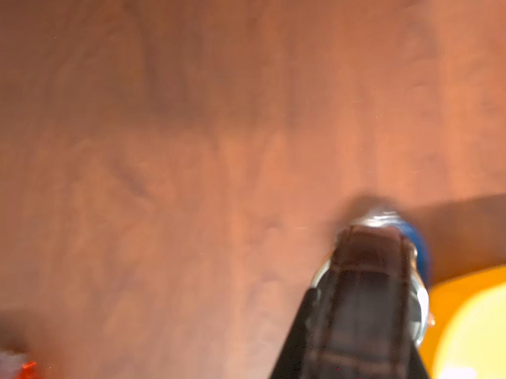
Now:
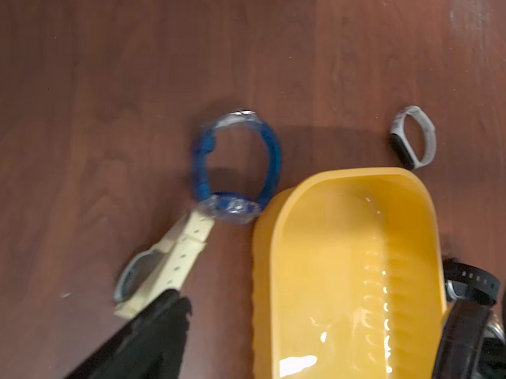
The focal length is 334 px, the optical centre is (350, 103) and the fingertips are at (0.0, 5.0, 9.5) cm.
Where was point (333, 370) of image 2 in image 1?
out of view
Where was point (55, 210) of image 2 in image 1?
[229, 338]
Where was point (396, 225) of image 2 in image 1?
out of view
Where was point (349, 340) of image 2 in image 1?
out of view
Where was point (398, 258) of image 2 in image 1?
out of view
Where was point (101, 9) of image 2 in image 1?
[239, 133]
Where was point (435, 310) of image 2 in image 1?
out of view
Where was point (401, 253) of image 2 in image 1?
out of view
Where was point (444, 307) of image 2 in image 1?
out of view
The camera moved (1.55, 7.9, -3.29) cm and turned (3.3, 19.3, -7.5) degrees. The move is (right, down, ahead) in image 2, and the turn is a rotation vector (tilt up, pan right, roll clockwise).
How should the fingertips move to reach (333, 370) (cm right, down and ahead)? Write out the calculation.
Match in image 1: out of view, so can't triangulate
Depth by eye ≈ 28.2 cm
Right of the camera ≈ -1.5 cm
Down from the camera ≈ 21.1 cm
Offset = (right, down, depth) - fingertips = (-1.5, 21.1, 28.2) - (0.0, 5.0, 9.5) = (-1.5, 16.1, 18.7) cm
Is that point where the fingertips would close? no
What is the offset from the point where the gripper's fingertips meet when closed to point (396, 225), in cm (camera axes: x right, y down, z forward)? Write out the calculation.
Match in image 1: out of view, so can't triangulate
Depth by eye ≈ 33.5 cm
Right of the camera ≈ 4.6 cm
Down from the camera ≈ 11.4 cm
Offset = (right, down, depth) - fingertips = (4.6, 11.4, 33.5) - (0.0, 5.0, 9.5) = (4.6, 6.4, 24.0) cm
Is that point where the fingertips would close? no
